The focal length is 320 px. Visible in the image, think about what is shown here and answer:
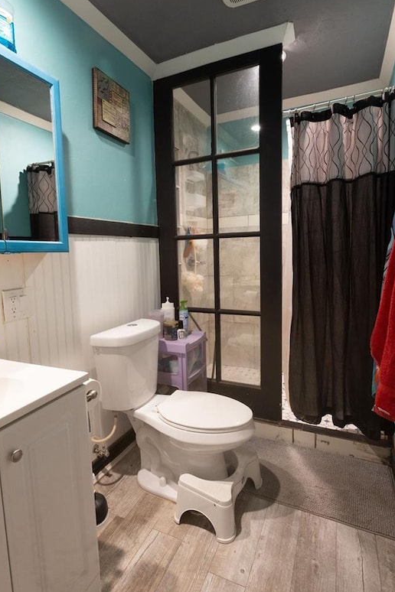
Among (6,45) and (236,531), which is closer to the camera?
(6,45)

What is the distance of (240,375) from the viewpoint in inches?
83.0

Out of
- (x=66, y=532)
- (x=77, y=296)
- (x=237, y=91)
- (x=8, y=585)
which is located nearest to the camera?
(x=8, y=585)

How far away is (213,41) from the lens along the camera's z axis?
1.76 m

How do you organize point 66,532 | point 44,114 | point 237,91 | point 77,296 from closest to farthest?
point 66,532 → point 44,114 → point 77,296 → point 237,91

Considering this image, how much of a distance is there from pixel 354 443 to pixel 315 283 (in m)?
0.92

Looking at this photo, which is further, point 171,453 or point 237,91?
point 237,91

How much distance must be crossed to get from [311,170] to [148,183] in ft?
3.21

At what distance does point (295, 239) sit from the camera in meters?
1.86

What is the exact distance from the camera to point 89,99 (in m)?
1.52

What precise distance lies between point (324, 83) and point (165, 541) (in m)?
2.83

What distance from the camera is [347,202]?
1.73 meters

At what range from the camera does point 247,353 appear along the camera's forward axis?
207cm

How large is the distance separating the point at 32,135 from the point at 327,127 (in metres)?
1.49

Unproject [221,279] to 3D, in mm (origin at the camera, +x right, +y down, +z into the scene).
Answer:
(153, -110, 2056)

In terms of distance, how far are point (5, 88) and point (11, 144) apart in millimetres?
182

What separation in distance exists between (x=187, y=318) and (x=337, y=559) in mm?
1265

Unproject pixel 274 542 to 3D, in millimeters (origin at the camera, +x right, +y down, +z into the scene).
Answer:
(307, 988, 1327)

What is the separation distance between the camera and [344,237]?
5.76ft

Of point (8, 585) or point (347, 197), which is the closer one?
point (8, 585)

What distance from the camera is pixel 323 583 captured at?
117 centimetres

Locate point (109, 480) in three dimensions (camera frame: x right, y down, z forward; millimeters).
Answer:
(-452, 946, 1656)

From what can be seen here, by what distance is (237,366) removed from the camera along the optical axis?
2.11 m
